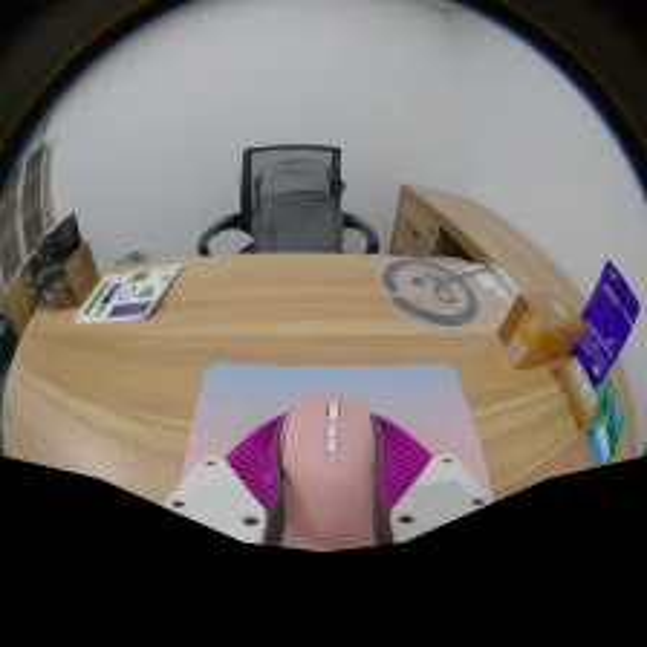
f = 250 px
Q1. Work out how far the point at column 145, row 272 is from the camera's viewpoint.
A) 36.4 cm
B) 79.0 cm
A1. A)

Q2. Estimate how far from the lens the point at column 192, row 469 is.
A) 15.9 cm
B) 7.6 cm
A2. A)

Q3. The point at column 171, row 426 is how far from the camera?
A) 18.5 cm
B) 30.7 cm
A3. A)

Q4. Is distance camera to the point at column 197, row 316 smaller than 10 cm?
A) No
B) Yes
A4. A)

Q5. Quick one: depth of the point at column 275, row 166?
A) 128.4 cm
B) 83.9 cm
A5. B)

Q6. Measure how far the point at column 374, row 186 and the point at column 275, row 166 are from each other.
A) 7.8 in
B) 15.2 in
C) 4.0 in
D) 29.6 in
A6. D)

